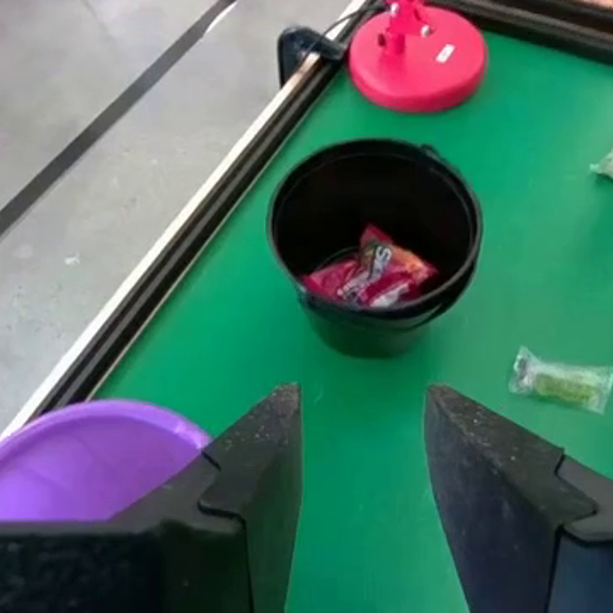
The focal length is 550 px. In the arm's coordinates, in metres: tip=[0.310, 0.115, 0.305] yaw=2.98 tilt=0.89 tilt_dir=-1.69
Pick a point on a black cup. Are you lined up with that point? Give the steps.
Black cup: at (383, 184)
Going straight down, the gripper lands at: (355, 575)
Error right in the image ≈ 0.033 m
Error up in the image ≈ 0.271 m
Image right, in the arm's axes = (cos(yaw), sin(yaw)) = (cos(2.98), sin(2.98)) = (-0.987, 0.161)
Image up, in the arm's axes = (-sin(yaw), cos(yaw)) = (-0.161, -0.987)
Move = error right * image right + error up * image up = 0.033 * (-0.987, 0.161) + 0.271 * (-0.161, -0.987) = (-0.076, -0.262) m
Target = tip + move = (0.310, 0.115) + (-0.076, -0.262) = (0.234, -0.147) m
Length of the move = sqrt((-0.076)^2 + (-0.262)^2) = 0.273 m
Lined up (within 0.02 m)? 0.273 >= 0.02, so no
